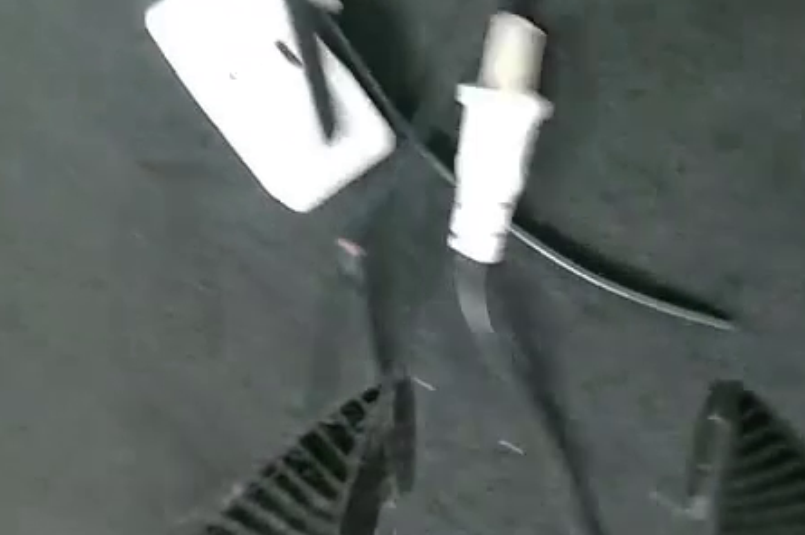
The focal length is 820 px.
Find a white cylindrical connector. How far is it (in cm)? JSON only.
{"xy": [494, 159], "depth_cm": 18.9}
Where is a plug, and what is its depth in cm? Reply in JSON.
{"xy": [255, 78], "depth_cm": 18.1}
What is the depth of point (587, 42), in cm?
18.2
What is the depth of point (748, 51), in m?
0.18
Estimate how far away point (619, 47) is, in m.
0.18
